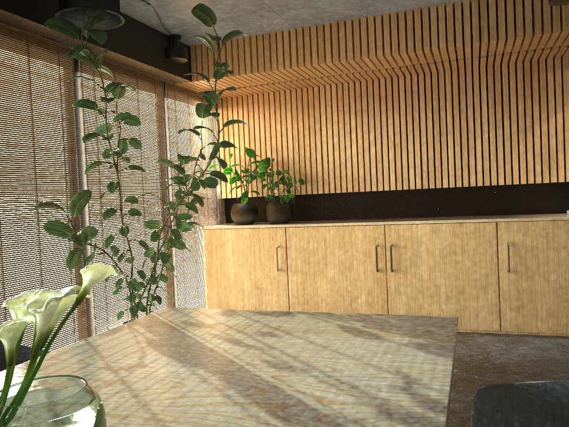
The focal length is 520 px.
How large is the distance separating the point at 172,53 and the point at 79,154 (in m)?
1.69

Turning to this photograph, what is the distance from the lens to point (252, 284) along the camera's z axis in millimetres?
6761

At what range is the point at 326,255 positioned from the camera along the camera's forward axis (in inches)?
252

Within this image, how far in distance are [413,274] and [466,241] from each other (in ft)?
2.30

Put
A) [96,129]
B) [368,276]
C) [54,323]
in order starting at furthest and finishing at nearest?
[368,276]
[96,129]
[54,323]

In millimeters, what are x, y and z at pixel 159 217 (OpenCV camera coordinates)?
(-1494, 49, 6258)

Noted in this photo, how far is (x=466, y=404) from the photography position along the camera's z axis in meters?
3.94

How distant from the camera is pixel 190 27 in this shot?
18.5ft

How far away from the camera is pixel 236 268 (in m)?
6.82

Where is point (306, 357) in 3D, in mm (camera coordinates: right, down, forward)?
(94, 612, 2227)

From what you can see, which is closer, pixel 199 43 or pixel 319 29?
pixel 319 29

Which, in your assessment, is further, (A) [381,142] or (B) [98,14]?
(A) [381,142]

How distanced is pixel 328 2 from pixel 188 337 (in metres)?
3.76

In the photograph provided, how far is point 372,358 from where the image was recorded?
2.18 m

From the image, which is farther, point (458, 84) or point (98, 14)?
point (458, 84)

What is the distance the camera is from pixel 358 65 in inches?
233

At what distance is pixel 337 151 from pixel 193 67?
2.12 m

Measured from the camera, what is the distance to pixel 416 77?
257 inches

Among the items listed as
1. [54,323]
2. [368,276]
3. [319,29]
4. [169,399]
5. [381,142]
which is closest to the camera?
[54,323]

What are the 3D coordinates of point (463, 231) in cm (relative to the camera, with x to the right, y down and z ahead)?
(199, 20, 585)

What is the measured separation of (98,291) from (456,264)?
383 cm

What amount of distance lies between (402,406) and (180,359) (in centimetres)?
103

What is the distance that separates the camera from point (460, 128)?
21.6ft
